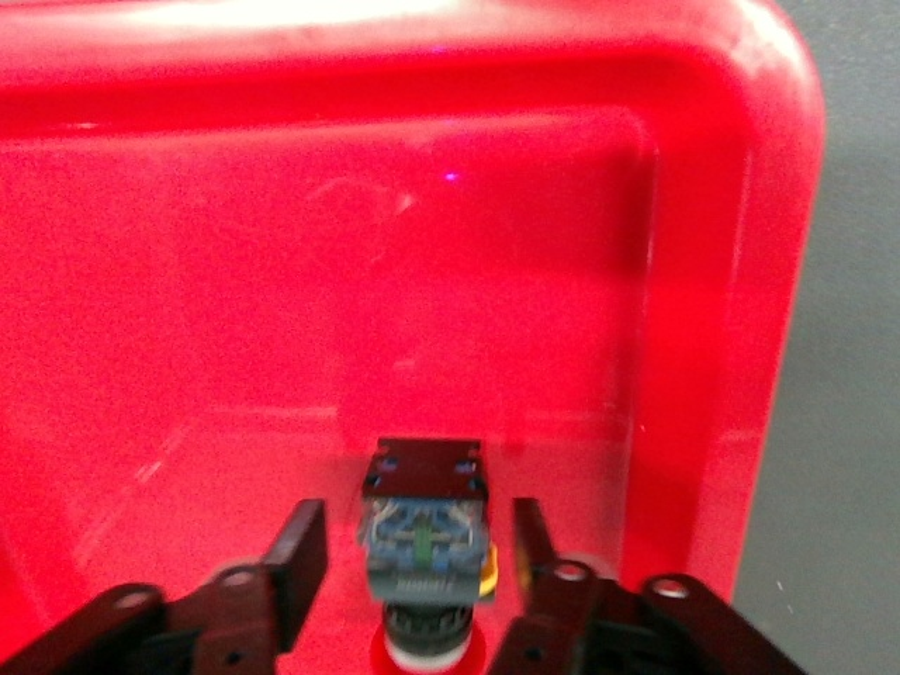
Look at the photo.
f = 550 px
the red-capped button seen at [425, 497] offset from gripper (L/R) (meters) = 0.003 right
Own-frame vertical TCP shift toward the red-capped button seen at [425, 497] = up
